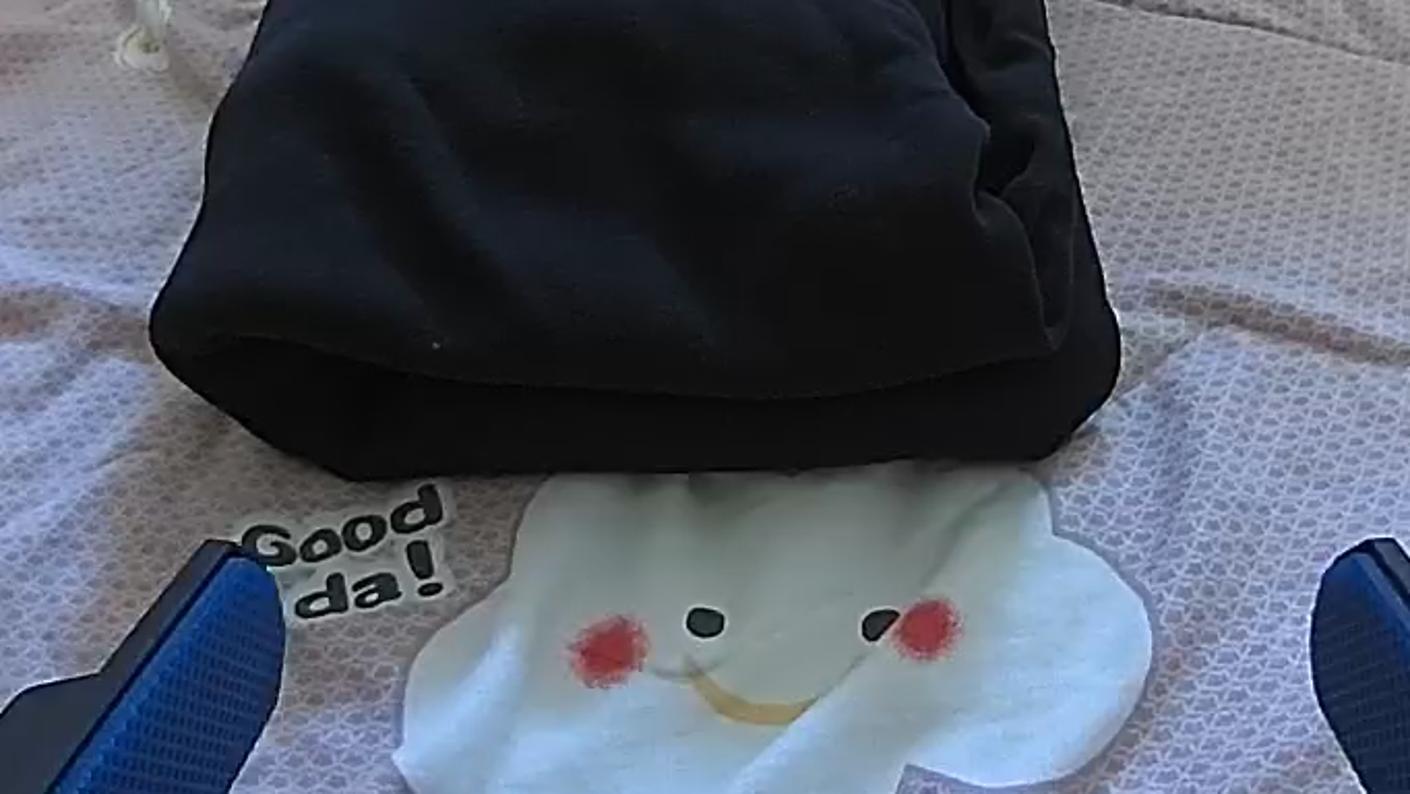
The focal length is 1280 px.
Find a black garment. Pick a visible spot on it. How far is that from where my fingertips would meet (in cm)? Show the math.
Where the fingertips would meet: pixel (795, 563), depth ~ 12.9 cm
Black garment: pixel (633, 131), depth ~ 26.1 cm
Ahead = object depth - fingertip depth = 26.1 - 12.9 = 13.2 cm
Right of the fingertips ~ -3.2 cm
Down from the fingertips ~ -5.3 cm
Straight-line distance = sqrt(ahead**2 + right**2 + down**2) = sqrt(13.2**2 + (-3.2)**2 + (-5.3)**2) = 14.6 cm
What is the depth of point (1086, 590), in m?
0.23
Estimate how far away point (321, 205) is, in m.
0.25
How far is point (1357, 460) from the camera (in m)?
0.24
